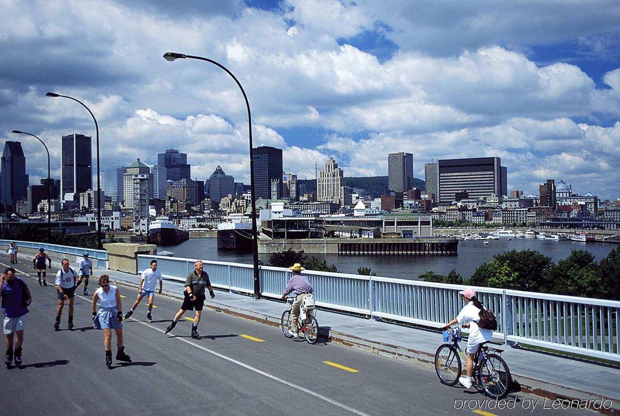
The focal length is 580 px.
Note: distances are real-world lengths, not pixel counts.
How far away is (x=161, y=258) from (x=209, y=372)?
18883 millimetres

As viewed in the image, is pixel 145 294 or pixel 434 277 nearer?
pixel 145 294

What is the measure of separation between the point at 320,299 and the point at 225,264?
7.36m

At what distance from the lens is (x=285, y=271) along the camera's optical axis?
64.9 ft

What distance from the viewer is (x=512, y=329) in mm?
11922

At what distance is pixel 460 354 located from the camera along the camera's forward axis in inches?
404

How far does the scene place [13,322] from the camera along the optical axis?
11.0m

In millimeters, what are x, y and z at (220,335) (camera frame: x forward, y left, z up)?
(14852, 2271, -3246)

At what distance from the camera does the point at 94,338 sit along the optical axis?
14.4m

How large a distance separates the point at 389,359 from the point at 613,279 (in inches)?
1420

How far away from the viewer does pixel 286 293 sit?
552 inches

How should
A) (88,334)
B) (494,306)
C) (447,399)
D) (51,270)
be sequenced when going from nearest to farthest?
1. (447,399)
2. (494,306)
3. (88,334)
4. (51,270)

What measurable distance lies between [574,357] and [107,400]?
8.62 m

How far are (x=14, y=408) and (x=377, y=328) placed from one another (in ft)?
28.0

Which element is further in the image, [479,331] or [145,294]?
[145,294]

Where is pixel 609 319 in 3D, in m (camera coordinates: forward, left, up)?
(10.02, -5.13, -1.91)

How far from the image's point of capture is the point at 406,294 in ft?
48.0

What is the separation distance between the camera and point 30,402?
8.86 meters

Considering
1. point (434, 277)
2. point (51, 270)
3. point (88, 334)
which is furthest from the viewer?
point (434, 277)

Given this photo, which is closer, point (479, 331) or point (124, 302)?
point (479, 331)

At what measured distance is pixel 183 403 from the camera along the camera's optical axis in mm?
8820

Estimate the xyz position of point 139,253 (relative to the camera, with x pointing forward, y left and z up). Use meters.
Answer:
(32.22, 9.42, -2.53)

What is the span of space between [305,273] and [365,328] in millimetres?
3834
